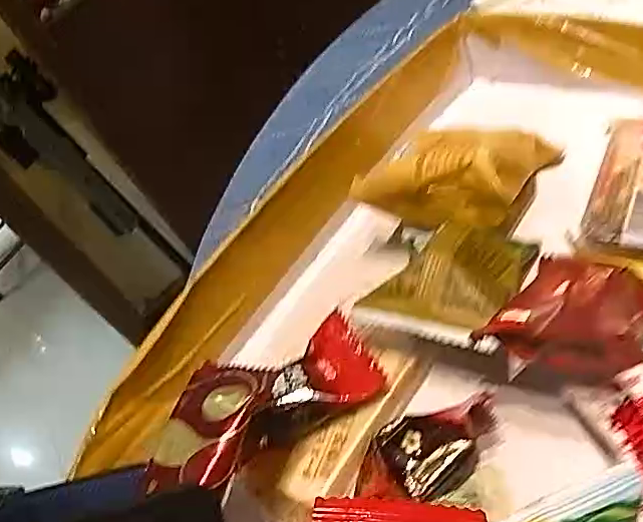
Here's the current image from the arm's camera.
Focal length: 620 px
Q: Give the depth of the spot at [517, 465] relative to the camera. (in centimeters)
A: 17.3 cm.
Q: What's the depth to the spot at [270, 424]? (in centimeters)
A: Roughly 19.6 cm.
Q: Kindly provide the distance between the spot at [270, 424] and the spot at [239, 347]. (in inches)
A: They're about 2.5 in apart.
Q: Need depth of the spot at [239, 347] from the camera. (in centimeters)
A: About 25.3 cm.
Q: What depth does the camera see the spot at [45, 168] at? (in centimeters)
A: Maybe 114.7 cm.
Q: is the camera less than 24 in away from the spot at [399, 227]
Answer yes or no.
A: Yes.
